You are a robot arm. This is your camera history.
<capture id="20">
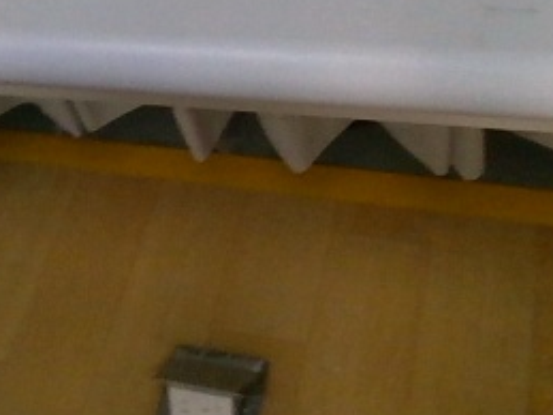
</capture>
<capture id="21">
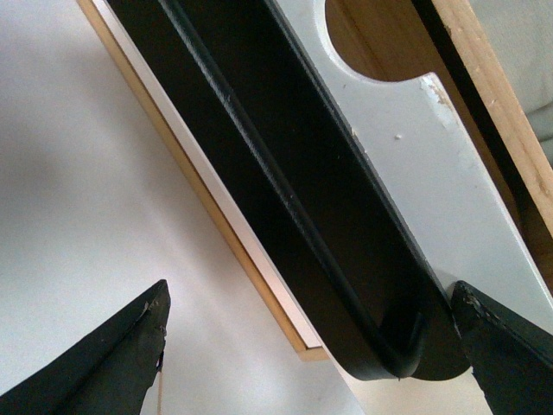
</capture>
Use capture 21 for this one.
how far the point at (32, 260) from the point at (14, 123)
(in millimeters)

It's about 88 mm.

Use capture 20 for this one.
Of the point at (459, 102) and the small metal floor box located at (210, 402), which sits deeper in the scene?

The small metal floor box located at (210, 402) lies farther out.

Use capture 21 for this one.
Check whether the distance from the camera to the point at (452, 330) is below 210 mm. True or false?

true

